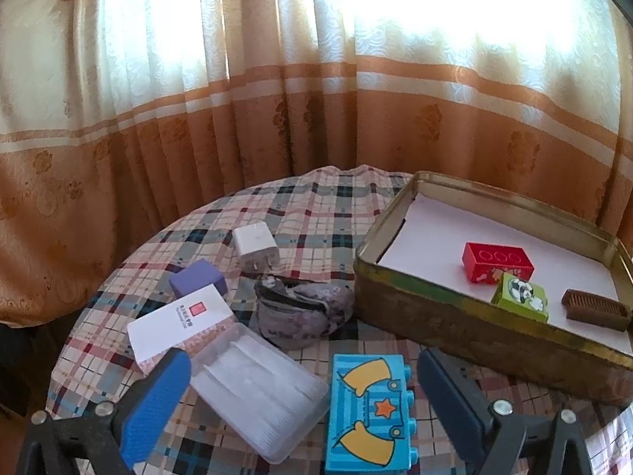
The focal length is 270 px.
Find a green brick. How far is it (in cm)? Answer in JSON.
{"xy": [521, 296], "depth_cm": 14.1}
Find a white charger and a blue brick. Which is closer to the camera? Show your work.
White charger: pixel (255, 247), depth ≈ 24.2 cm
Blue brick: pixel (366, 413), depth ≈ 11.4 cm
Compare the depths: 11.4 < 24.2
Answer: blue brick
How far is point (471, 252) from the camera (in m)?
0.200
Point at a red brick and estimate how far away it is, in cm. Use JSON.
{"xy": [495, 261], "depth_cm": 18.8}
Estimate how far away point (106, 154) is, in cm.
80.9
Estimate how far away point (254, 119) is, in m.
0.506
